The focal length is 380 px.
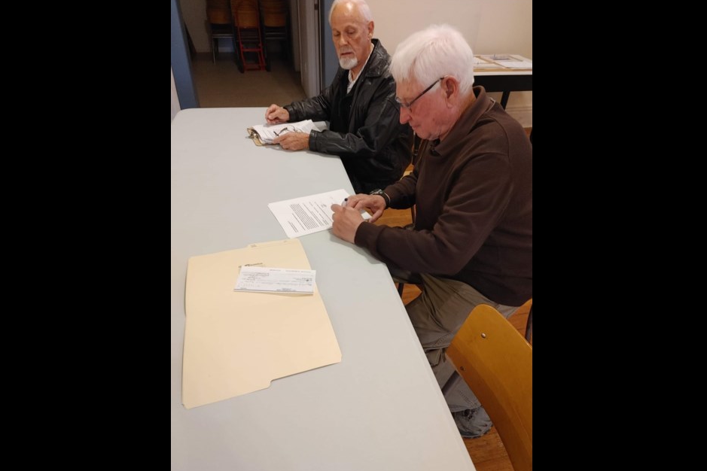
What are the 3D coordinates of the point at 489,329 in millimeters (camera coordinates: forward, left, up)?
(781, -276, -191)

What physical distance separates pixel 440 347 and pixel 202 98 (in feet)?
13.5

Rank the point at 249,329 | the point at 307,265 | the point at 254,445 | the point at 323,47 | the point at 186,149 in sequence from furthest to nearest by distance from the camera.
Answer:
the point at 323,47 > the point at 186,149 > the point at 307,265 > the point at 249,329 > the point at 254,445

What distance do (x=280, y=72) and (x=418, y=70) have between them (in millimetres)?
4636

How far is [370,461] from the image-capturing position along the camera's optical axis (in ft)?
1.97

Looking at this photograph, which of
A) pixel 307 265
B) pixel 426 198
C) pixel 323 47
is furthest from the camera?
pixel 323 47

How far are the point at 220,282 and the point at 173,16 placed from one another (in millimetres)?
2626

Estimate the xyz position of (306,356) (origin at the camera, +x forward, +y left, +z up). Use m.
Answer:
(0.76, 0.09, -0.24)

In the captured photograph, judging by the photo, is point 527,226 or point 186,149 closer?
point 527,226

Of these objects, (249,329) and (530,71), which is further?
(530,71)

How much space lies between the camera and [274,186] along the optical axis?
136 centimetres

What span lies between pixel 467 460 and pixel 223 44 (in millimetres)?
6550

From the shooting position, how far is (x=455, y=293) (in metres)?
1.22

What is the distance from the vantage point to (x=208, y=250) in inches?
40.9

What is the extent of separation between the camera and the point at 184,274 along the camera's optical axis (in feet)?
3.15

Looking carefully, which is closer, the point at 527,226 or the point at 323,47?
the point at 527,226

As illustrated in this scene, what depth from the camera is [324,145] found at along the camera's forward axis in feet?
5.24

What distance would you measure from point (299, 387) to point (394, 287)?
0.34 meters

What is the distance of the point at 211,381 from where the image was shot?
706 millimetres

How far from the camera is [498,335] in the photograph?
2.50 ft

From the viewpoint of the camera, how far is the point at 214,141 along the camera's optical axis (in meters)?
1.70

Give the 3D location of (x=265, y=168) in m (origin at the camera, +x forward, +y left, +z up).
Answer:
(1.49, 0.34, 0.26)

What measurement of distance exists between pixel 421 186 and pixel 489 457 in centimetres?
99
